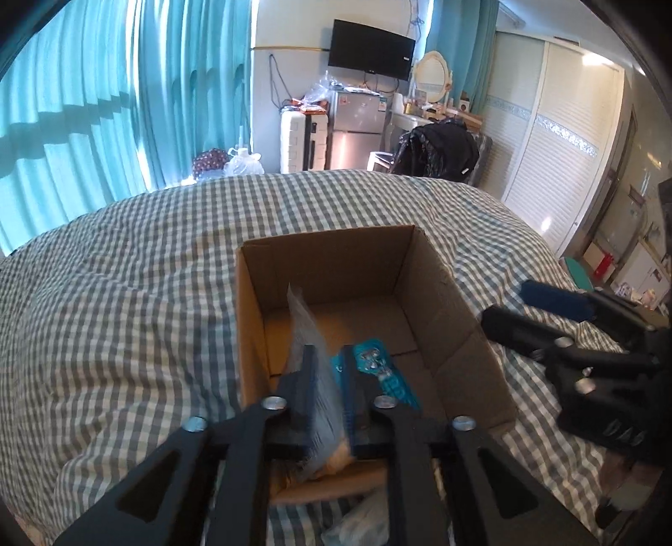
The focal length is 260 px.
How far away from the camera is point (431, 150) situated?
42.70 inches

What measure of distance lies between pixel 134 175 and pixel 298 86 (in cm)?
140.5

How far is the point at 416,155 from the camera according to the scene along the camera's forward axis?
1145 mm

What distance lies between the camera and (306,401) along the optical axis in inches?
3.19

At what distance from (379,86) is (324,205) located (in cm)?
200.7

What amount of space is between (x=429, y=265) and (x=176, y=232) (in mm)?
384

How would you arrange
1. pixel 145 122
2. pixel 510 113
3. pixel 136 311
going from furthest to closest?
1. pixel 510 113
2. pixel 145 122
3. pixel 136 311

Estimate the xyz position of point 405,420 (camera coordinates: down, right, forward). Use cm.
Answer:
(4.0, 2.4, 6.8)

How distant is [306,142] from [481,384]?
1740 mm

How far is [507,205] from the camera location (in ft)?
6.609

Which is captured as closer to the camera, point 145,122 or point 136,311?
point 136,311

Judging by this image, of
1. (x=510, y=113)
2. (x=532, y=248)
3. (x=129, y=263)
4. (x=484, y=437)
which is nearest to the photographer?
(x=484, y=437)

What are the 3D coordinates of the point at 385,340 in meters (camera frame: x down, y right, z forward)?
(0.061, 0.069, 0.294)

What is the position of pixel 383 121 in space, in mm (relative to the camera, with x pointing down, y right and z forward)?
(-1244, 426, 1612)

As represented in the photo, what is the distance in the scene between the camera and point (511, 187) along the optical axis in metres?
1.916

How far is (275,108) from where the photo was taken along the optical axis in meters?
1.630

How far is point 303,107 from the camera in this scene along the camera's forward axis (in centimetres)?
143.1

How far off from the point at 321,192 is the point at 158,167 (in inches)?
79.03

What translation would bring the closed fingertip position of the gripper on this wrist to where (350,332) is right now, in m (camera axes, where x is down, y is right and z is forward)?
(0.018, 0.029, 0.170)

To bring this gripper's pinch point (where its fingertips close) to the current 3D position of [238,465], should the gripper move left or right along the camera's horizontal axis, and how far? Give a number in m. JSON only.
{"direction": "left", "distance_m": 0.021}

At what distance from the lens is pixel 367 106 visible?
149.7cm

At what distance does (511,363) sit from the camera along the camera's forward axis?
0.873 feet

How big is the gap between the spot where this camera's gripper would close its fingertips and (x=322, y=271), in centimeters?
16.0

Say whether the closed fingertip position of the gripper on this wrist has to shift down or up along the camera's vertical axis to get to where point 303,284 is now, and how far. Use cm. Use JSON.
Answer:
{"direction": "up", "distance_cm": 3.9}

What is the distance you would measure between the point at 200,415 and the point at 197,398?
0.87 inches

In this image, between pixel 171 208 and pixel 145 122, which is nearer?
pixel 171 208

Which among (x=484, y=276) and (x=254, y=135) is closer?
(x=484, y=276)
